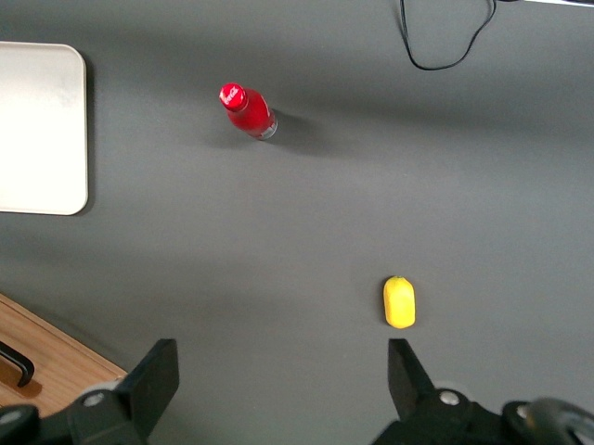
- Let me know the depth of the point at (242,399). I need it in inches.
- 25 inches
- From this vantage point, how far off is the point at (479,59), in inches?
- 22 inches
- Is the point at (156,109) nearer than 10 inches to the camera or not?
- Nope
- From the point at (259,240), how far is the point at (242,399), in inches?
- 11 inches
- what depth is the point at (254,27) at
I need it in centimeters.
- 55 centimeters
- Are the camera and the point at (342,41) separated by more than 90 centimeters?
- Nope
